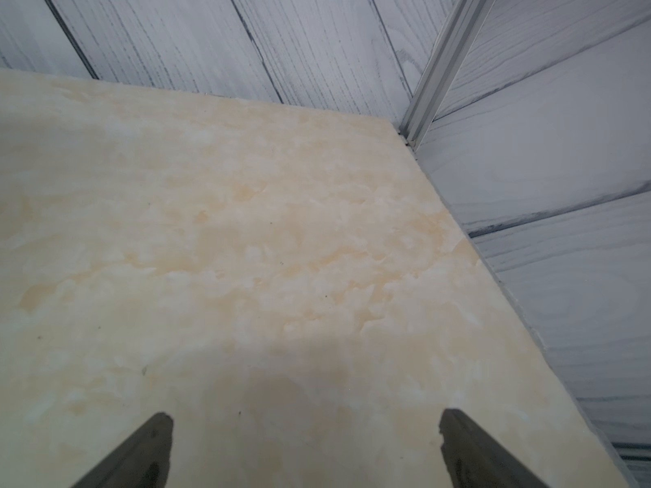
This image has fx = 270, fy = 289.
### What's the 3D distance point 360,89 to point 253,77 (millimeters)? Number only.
145

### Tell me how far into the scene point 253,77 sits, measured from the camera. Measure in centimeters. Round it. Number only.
35

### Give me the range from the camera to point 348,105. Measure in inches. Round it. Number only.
16

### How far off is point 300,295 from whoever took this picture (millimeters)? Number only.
196

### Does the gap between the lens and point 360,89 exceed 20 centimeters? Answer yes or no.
Yes

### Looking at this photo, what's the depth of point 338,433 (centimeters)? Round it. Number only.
15

